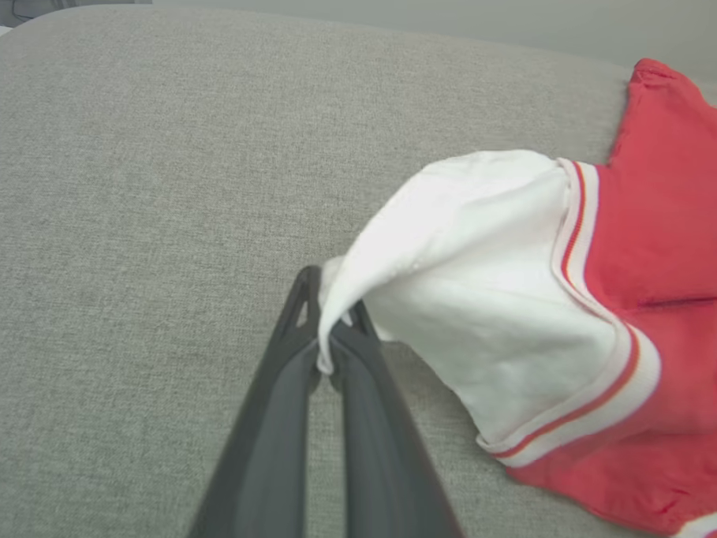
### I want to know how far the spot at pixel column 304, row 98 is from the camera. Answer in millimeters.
roughly 259 millimeters

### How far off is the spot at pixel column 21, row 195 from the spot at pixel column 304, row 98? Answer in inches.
roughly 7.1 inches

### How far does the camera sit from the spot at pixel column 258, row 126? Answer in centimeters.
roughly 23.4 centimeters

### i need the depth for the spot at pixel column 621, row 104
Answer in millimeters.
roughly 330 millimeters

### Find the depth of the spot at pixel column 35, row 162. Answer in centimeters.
roughly 19.2 centimeters

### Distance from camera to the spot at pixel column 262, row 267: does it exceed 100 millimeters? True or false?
true

